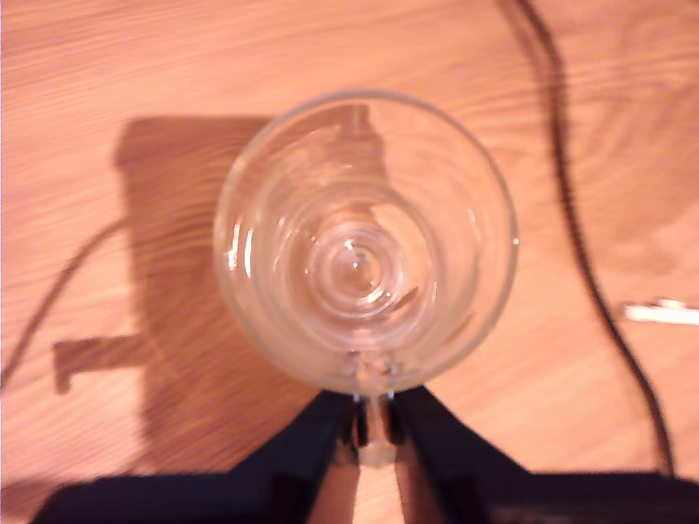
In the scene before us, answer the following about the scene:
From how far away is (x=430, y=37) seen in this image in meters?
0.255

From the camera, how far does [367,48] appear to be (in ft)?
0.813

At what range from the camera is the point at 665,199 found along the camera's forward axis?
264mm

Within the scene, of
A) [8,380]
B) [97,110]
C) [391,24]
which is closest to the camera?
[8,380]

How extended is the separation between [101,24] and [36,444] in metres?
0.185

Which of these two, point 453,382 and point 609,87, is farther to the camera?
point 609,87

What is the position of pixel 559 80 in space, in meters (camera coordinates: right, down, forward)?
(0.105, -0.102, 0.264)

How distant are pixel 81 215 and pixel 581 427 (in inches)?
9.74

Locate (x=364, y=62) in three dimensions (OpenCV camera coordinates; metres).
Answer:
(0.001, -0.104, 0.246)

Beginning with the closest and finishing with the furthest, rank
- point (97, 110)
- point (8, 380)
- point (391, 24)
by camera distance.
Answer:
point (8, 380) < point (97, 110) < point (391, 24)

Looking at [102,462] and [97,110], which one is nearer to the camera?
[102,462]

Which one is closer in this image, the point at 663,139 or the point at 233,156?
the point at 233,156

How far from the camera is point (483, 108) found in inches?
10.00

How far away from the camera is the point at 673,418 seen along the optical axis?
0.247m

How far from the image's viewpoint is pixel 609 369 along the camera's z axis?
0.245 m

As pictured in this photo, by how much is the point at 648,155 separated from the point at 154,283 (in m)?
0.258

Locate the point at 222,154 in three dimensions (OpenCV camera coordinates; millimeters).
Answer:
(-64, -54, 228)

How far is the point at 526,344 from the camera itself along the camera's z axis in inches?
9.43

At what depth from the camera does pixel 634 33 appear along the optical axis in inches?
10.89

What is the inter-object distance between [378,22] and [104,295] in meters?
0.184

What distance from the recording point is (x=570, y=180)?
25.7 cm

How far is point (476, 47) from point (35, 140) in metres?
0.214

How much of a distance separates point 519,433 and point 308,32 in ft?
0.717
